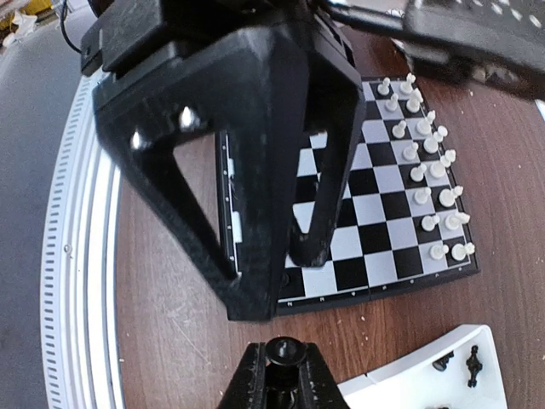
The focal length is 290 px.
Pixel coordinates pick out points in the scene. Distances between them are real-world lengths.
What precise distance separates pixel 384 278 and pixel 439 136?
6.77 inches

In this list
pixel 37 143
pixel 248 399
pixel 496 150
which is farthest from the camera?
pixel 37 143

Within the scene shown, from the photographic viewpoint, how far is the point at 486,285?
10.90 inches

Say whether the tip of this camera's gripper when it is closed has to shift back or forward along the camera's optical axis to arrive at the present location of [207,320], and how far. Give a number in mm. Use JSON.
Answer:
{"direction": "forward", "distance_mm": 187}

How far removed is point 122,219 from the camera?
317 mm

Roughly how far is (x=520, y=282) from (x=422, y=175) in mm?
205

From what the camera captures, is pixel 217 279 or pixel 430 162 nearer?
pixel 217 279

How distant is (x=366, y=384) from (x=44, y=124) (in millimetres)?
588

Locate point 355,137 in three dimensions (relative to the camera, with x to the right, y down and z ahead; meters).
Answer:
(0.031, -0.026, 0.110)

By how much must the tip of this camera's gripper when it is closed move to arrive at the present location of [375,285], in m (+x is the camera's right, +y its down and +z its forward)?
(0.098, 0.028, 0.178)

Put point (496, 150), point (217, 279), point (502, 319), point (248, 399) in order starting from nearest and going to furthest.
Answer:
point (248, 399), point (217, 279), point (502, 319), point (496, 150)

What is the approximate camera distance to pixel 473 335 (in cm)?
22.4

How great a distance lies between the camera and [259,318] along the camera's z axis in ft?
0.258

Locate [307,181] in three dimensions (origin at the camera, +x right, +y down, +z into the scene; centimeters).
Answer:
(3.3, -2.2, 30.8)

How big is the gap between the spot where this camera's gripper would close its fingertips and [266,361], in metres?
0.016

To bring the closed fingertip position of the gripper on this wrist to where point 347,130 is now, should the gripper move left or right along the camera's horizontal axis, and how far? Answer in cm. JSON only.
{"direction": "right", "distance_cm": 2.6}

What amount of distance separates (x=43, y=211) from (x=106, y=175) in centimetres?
12.0

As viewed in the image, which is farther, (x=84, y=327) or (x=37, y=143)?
(x=37, y=143)

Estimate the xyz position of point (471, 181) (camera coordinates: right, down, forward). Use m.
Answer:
(0.256, -0.028, 0.321)

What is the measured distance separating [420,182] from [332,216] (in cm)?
23.7

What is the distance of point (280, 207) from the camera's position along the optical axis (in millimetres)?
64

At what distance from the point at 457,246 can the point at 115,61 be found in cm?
33.2

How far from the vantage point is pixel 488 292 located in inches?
10.77

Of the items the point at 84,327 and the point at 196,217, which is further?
the point at 84,327

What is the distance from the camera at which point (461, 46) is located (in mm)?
49

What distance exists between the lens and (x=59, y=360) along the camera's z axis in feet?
0.836

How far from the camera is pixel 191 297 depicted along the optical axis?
0.287 meters
